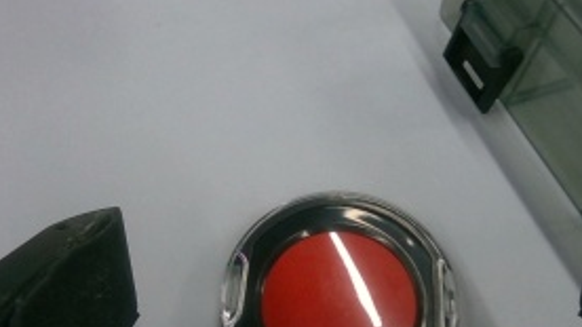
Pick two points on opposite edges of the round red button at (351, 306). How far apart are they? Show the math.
Actual size ~ 4.0 cm
Opposite edges: (262, 306), (416, 306)
Apparent size = 416 - 262 = 154 px
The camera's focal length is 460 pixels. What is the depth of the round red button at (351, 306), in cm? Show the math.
Depth = focal length * actual size / apparent size = 460 * 4.0 / 154 = 11.9 cm
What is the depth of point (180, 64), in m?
0.16
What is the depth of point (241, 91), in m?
0.16
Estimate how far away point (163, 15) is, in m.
0.17
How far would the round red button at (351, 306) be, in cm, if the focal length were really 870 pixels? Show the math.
Depth = focal length * actual size / apparent size = 870 * 4.0 / 154 = 22.6 cm
